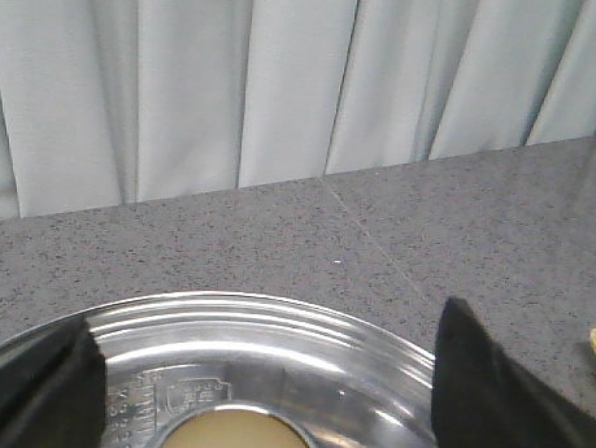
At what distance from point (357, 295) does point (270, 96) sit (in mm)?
190

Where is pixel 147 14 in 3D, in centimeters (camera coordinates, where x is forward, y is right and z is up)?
(45.9, -10.8, 15.0)

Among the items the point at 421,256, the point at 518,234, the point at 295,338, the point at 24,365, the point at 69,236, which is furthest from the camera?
the point at 518,234

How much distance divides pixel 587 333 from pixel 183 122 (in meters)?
0.359

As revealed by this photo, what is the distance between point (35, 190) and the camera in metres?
0.504

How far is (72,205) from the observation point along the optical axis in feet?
1.733

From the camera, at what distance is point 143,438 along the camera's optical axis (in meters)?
0.252

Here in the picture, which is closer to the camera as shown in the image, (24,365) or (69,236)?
(24,365)

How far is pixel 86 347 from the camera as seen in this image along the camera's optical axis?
97 mm

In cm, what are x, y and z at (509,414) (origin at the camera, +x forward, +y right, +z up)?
(8.6, 2.8, -2.6)

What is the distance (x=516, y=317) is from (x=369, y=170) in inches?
8.86

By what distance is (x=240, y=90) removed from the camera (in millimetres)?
551

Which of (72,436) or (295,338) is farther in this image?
(295,338)

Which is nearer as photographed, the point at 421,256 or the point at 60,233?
the point at 60,233

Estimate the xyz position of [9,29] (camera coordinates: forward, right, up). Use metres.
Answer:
(0.419, -0.189, 0.128)

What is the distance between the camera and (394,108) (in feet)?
2.064

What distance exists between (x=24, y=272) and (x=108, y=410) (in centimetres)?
26.2

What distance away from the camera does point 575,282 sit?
0.538 m

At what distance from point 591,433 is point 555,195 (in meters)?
0.623

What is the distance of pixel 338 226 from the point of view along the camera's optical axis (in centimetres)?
56.3

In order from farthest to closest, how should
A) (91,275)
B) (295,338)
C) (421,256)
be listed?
1. (421,256)
2. (91,275)
3. (295,338)

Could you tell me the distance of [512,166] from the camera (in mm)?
695

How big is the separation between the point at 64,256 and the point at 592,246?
0.457 m
